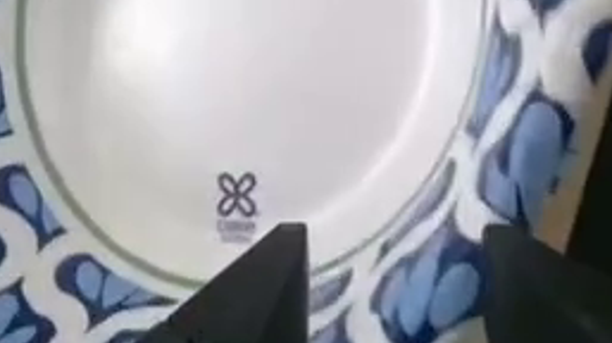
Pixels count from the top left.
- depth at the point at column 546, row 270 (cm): 8.8
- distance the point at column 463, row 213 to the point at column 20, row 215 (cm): 12.0
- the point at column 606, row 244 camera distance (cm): 22.4
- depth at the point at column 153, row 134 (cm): 21.3
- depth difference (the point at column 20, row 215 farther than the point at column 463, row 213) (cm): 6.7
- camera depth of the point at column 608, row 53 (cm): 11.7
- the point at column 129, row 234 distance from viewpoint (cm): 20.4
